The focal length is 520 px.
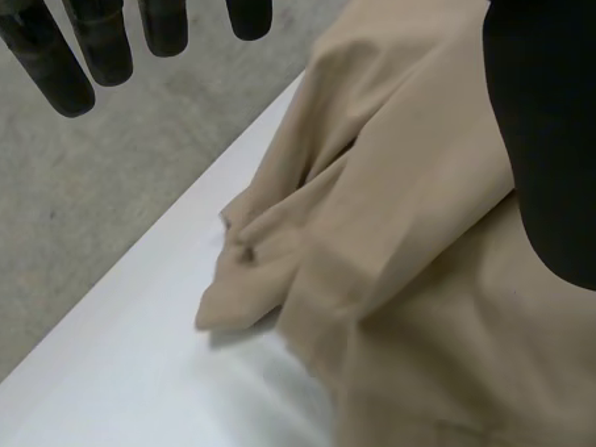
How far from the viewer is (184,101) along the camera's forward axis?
0.690 meters

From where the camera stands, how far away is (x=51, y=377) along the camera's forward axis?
0.522 meters

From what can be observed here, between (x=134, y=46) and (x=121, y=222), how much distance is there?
0.742 feet

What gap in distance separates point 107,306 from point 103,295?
39 millimetres

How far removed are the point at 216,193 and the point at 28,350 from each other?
0.310 meters

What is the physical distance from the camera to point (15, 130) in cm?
58.8

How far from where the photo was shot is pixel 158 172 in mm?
683

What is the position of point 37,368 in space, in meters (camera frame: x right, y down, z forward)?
(-0.300, 0.168, 0.571)

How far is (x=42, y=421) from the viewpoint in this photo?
46.0cm

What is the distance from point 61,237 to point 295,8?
1.505 ft

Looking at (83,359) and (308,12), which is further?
(308,12)

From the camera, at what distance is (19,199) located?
0.599m

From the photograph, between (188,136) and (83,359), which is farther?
(188,136)

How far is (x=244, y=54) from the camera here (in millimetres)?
724

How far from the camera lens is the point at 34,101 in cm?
59.5

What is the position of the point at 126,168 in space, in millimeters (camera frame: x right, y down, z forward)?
(-223, -71, 661)

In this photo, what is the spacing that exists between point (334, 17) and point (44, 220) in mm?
511

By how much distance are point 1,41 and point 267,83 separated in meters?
0.344

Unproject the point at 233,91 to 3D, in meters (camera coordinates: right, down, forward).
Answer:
(-0.091, -0.185, 0.723)

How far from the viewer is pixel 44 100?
0.601 m
